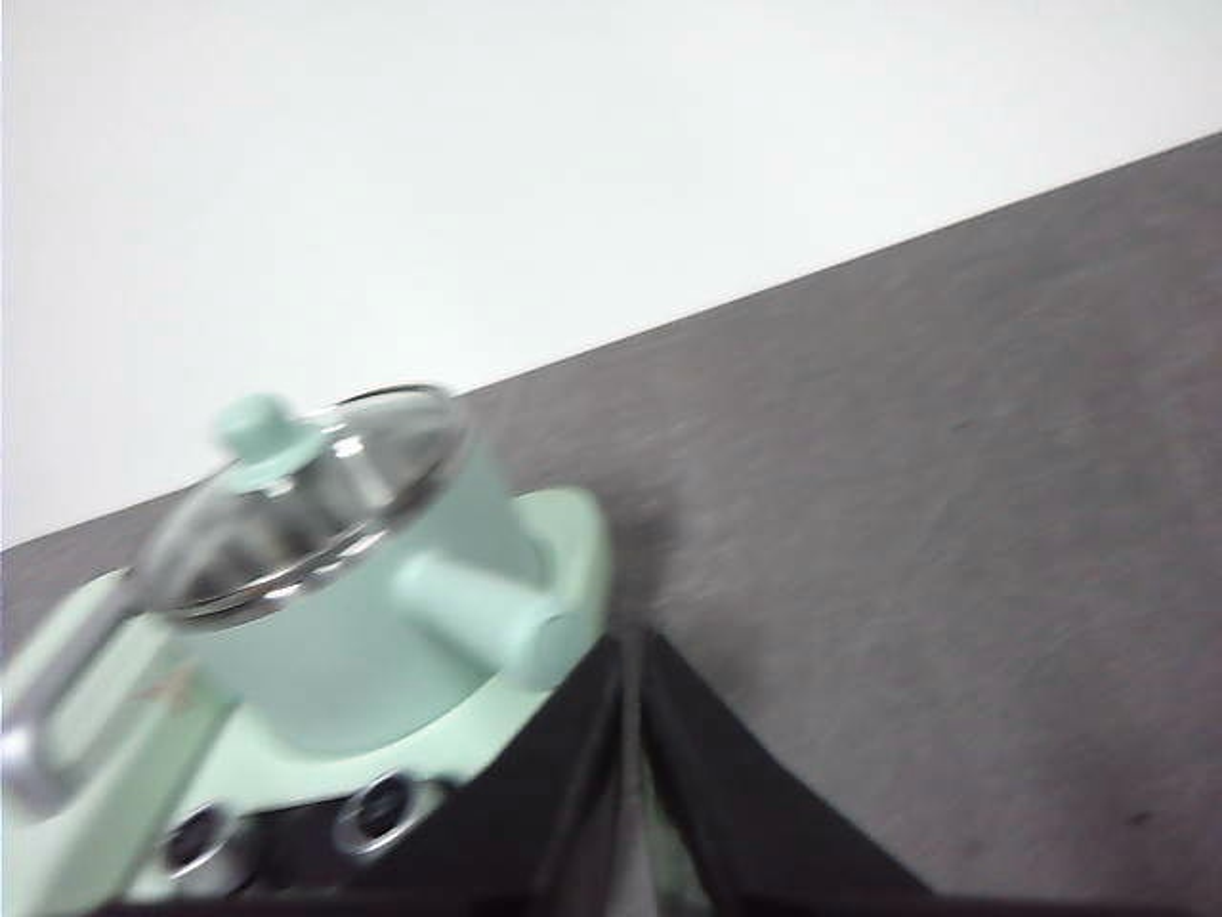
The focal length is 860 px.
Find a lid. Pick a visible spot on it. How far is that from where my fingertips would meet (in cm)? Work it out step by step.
Where the fingertips would meet: at (633, 662), depth ≈ 12.3 cm
Lid: at (316, 486), depth ≈ 37.1 cm
Forward = object depth − fingertip depth = 37.1 − 12.3 = 24.8 cm
Right of the fingertips ≈ -13.4 cm
Down from the fingertips ≈ -1.6 cm
Straight-line distance = √(forward² + right² + down²) = √(24.8² + (-13.4)² + (-1.6)²) = 28.2 cm
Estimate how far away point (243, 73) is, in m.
0.695
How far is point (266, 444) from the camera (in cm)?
35.5
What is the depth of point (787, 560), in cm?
43.7
